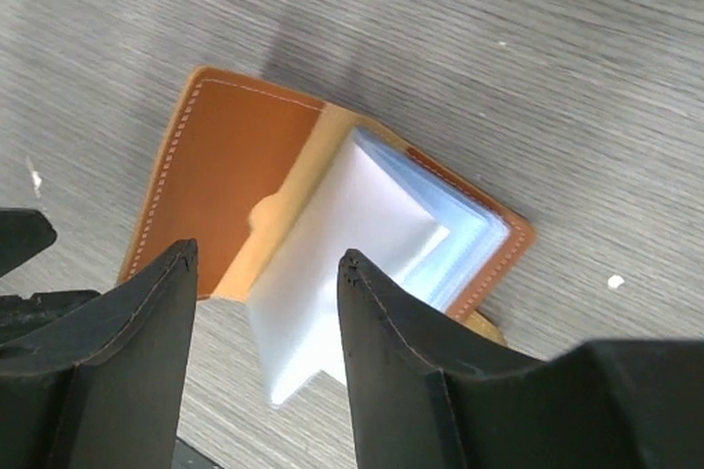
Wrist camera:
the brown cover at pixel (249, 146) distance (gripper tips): 56 millimeters
